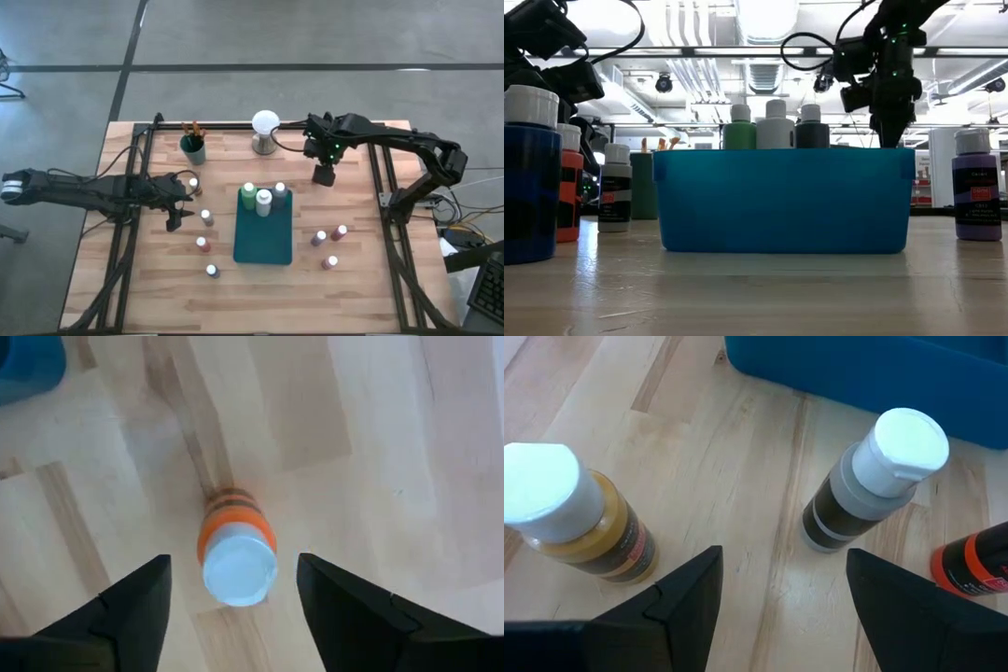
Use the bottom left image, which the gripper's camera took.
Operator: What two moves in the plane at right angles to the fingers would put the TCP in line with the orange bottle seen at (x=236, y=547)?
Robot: 0.1 centimetres to the left / 0.5 centimetres up
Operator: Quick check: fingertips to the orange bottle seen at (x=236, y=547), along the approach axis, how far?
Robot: about 0.9 centimetres
